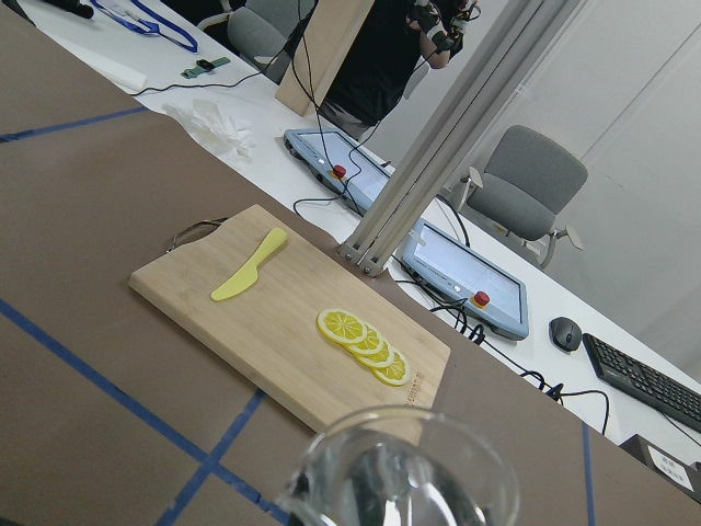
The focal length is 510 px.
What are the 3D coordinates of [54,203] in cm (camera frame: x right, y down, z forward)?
(-31.3, -6.1, 53.2)

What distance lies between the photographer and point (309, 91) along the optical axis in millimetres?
1296

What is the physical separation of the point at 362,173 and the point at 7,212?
0.79 metres

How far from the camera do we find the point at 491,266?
1154mm

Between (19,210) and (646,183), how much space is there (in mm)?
2483

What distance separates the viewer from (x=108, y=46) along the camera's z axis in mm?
1071

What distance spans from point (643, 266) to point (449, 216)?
1653 millimetres

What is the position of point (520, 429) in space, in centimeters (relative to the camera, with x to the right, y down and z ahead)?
(21.7, 21.5, 65.0)

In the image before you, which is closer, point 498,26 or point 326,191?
point 498,26

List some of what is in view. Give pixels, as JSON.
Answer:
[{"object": "glass", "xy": [400, 472]}]

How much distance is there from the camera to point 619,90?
2190 millimetres

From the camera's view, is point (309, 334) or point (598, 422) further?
point (598, 422)

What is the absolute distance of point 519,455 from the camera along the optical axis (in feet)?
2.01

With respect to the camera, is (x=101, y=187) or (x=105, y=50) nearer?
(x=101, y=187)

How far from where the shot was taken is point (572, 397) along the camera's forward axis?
0.97 metres

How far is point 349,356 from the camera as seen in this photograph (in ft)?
1.84

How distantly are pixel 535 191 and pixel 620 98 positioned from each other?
20.74 inches

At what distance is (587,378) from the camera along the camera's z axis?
1.06 metres
